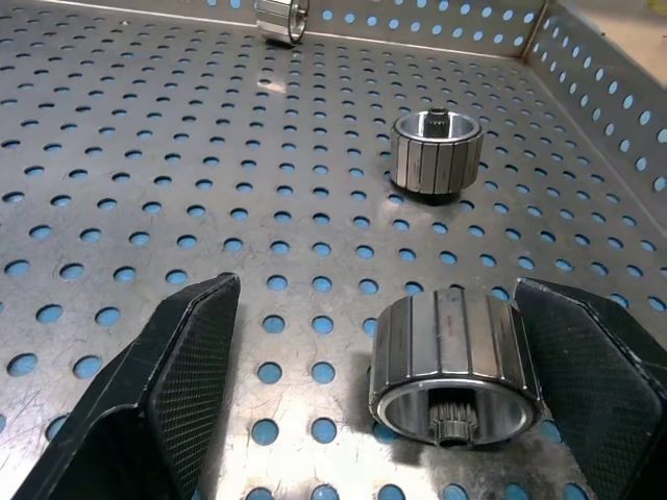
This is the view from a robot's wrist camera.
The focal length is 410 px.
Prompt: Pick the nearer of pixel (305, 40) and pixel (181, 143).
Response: pixel (181, 143)

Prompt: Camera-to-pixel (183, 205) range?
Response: 13.9cm

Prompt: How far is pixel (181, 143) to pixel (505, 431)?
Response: 14.7cm

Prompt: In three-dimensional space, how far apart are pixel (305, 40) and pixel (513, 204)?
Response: 16.9cm

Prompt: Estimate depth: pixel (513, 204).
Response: 16.4cm

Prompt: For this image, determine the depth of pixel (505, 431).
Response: 8.9cm

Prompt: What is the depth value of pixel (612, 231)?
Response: 16.0cm

